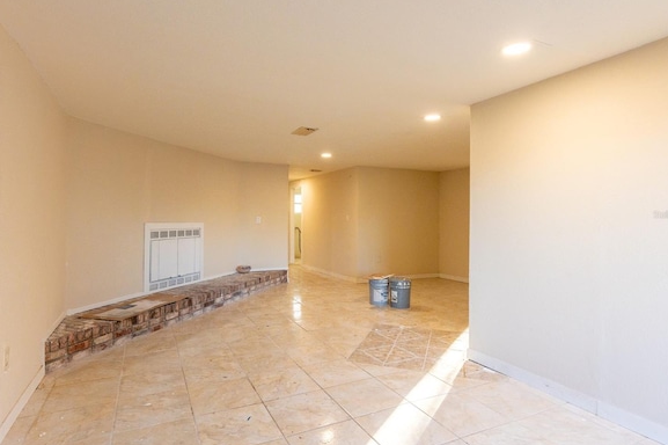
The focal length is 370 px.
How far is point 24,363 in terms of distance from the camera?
2395 millimetres

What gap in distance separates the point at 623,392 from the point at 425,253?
5.55 meters

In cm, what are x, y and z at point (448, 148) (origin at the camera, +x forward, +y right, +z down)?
(534, 164, -106)

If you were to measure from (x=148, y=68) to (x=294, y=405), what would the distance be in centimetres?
249

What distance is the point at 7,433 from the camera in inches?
81.3

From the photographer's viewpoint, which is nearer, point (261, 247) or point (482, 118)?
point (482, 118)

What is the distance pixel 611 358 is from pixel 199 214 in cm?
507

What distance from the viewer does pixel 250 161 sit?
659 cm

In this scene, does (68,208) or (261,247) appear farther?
(261,247)

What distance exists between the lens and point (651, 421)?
2.17m

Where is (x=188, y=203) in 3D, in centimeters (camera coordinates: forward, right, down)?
(534, -214, -28)

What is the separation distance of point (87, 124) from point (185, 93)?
5.41 feet

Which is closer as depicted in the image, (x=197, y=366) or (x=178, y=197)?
(x=197, y=366)

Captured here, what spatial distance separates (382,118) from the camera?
12.4 feet

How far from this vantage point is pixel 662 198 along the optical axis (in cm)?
212

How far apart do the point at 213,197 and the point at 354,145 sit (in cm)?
247

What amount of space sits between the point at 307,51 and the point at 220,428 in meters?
2.32

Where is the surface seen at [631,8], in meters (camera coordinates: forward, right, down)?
(1.80, 1.43, -1.03)

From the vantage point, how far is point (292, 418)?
231cm

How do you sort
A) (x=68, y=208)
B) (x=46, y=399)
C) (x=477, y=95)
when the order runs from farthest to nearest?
(x=68, y=208), (x=477, y=95), (x=46, y=399)

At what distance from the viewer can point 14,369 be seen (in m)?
2.21

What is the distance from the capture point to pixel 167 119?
3785 mm

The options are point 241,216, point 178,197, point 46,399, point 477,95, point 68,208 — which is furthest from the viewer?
point 241,216
